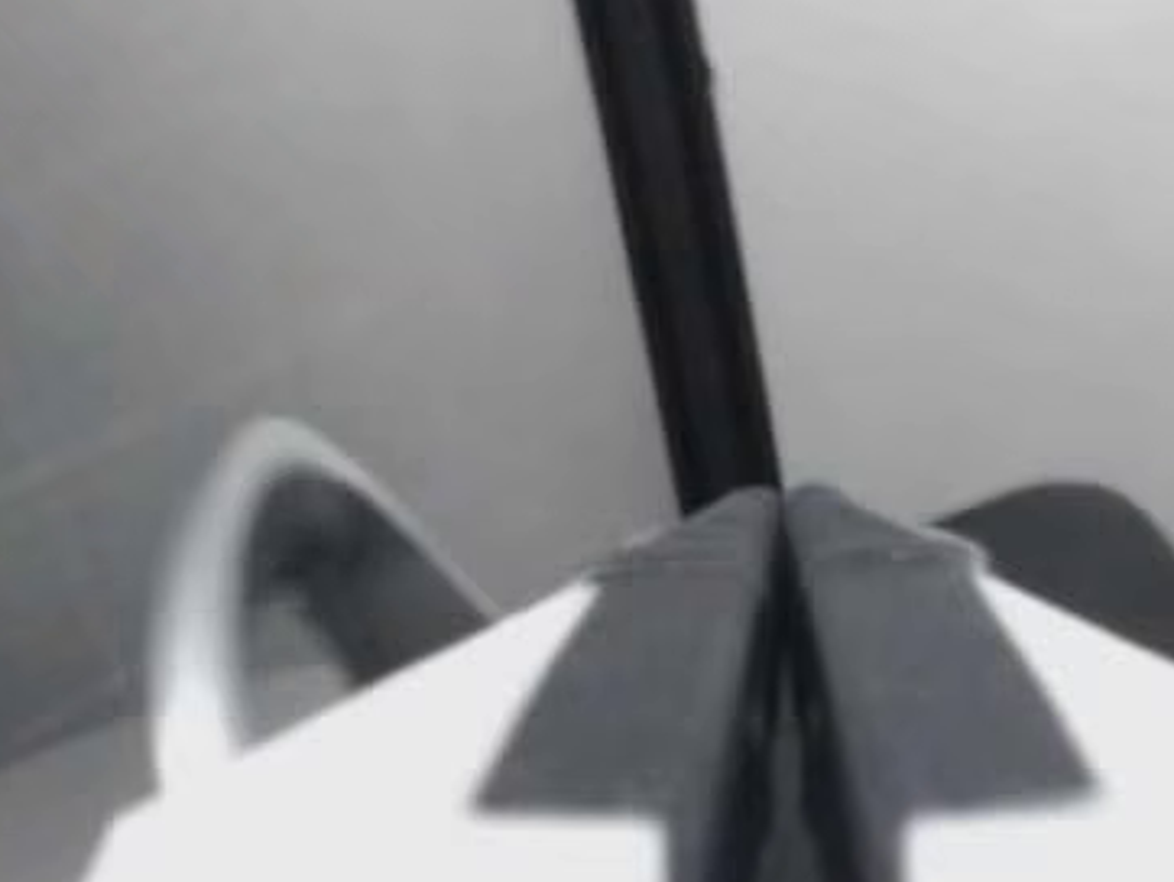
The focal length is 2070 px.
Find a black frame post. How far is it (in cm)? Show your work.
Location: (646, 4)
Edge pixels: (596, 95), (704, 72)
Apparent span = sqrt((704 - 596)^2 + (95 - 72)^2) = 110 px
Physical span ≈ 2.4 cm
Depth = focal length * physical span / apparent span = 2070 * 2.4 / 110 = 45.2 cm
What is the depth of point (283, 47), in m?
0.40
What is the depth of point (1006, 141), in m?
0.55
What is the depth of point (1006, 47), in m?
0.54
